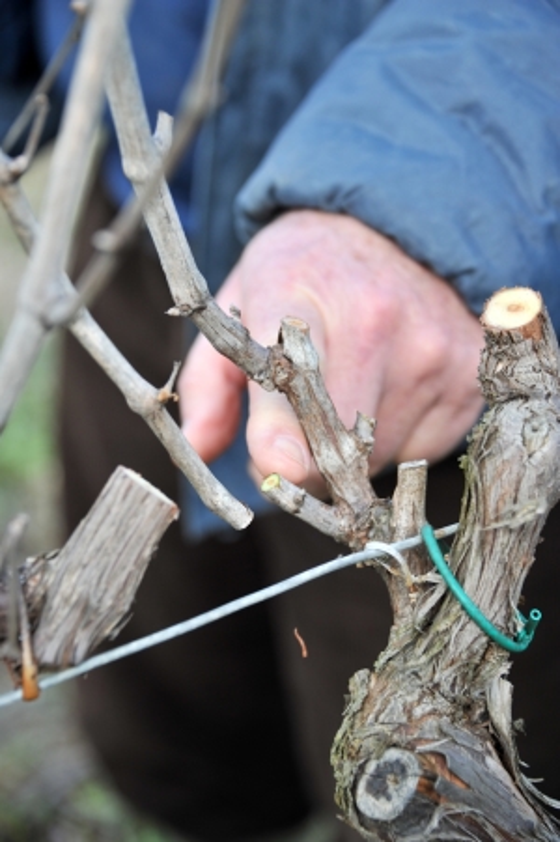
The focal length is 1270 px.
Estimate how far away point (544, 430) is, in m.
0.386
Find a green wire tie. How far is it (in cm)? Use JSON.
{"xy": [473, 607], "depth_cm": 38.5}
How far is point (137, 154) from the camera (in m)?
0.335
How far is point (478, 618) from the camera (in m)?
0.385
